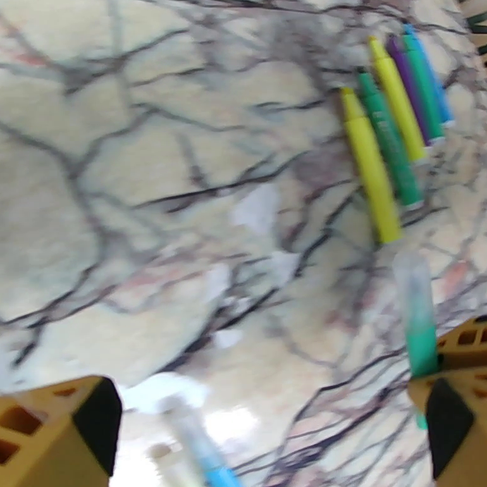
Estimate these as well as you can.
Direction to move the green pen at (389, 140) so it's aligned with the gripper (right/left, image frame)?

Left.

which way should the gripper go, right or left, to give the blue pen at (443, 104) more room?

Left.

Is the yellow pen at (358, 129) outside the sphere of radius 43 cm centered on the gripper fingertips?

No.

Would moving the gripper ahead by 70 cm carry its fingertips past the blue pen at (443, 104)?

Yes.

